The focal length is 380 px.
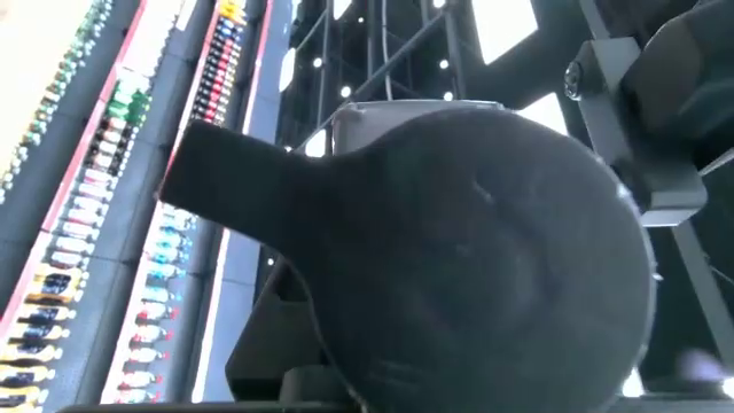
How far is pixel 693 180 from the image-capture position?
0.155 metres

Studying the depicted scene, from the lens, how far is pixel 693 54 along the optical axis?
14.1 centimetres

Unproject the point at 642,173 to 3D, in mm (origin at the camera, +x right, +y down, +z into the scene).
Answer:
(117, -13, 160)

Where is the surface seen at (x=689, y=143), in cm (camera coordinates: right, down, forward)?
(13.7, -2.6, 15.9)

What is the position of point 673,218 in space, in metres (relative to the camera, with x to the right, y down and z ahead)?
(0.130, 0.006, 0.160)

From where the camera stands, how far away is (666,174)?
0.158m

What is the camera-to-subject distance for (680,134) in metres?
0.157

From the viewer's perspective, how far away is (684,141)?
0.523 feet

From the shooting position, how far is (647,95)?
6.42 inches

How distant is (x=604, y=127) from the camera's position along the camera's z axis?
18.3 centimetres

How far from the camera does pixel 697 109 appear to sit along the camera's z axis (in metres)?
0.146

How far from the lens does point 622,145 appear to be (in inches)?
6.74
